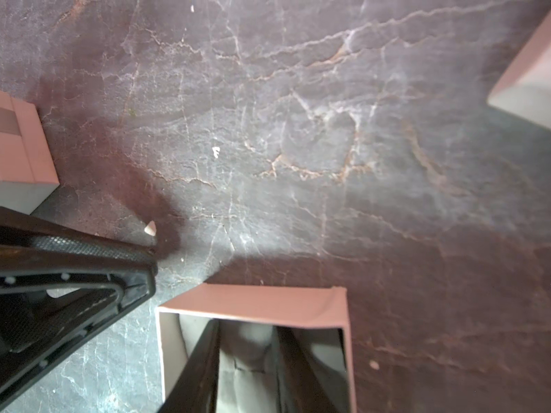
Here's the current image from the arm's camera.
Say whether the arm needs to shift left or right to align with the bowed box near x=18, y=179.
Left.

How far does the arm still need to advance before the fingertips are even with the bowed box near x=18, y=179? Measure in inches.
3.0 in.

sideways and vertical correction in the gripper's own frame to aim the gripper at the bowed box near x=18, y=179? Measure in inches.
5.8 in left, then 1.3 in up.

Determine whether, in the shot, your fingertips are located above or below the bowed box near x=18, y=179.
Below.

